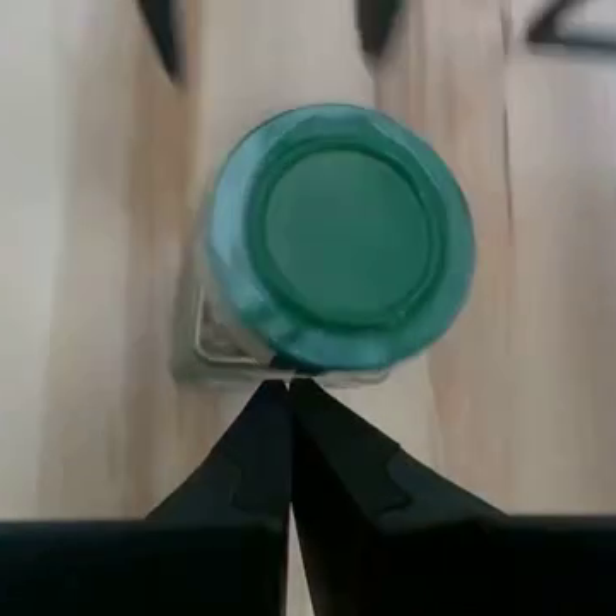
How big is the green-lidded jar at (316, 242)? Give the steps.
Actual size ≈ 4.4 cm
Edges: (197, 239), (472, 247)
Size in the image = √((472 - 197)² + (247 - 239)²) = 275 px
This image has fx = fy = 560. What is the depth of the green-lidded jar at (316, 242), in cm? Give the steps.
Distance = focal length · actual size / size in the image = 560 · 4.4 / 275 = 9.0 cm
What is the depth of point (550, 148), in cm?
23.0
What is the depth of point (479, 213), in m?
0.22
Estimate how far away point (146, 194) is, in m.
0.20
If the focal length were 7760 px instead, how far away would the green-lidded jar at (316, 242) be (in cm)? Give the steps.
Distance = focal length · actual size / size in the image = 7760 · 4.4 / 275 = 124.2 cm
